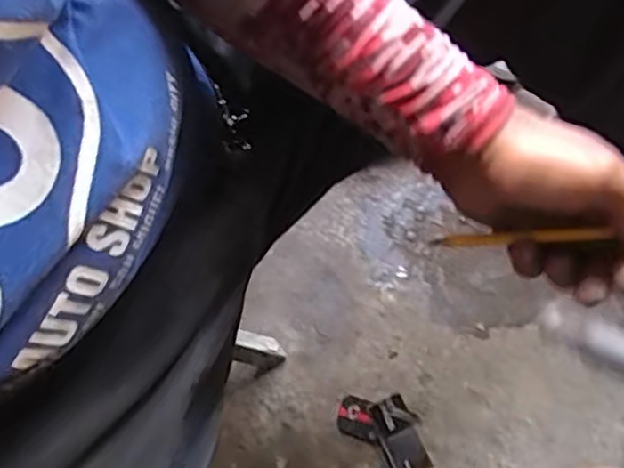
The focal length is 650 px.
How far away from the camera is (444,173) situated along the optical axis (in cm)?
34.1

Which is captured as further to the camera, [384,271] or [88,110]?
[384,271]

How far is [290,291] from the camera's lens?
77.7 centimetres

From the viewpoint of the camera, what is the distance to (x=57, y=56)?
0.26m

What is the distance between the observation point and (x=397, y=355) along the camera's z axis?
739 mm

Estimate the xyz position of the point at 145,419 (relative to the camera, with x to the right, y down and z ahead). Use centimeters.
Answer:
(-8.0, 9.1, 33.9)

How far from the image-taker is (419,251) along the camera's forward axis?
767 mm

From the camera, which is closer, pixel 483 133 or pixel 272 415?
pixel 483 133

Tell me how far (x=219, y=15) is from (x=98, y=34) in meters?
0.07

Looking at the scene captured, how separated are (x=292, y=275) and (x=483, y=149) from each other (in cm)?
48.4

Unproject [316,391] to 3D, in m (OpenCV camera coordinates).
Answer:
(0.009, 0.176, 0.740)

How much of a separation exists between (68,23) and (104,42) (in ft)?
0.06

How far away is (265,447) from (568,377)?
1.124ft

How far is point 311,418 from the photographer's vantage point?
73.5 cm

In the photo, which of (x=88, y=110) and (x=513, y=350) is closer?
(x=88, y=110)

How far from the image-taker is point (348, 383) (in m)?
0.74

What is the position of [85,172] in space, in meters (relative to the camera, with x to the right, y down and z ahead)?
(-0.087, -0.025, 0.265)

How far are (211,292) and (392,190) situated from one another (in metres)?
0.47

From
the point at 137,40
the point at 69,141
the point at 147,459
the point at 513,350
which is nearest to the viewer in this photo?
the point at 69,141

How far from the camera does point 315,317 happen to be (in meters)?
0.76

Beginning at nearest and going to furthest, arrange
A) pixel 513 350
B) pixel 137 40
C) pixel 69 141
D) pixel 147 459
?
pixel 69 141 → pixel 137 40 → pixel 147 459 → pixel 513 350

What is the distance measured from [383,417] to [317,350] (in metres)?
0.11

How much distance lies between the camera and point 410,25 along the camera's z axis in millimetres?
315
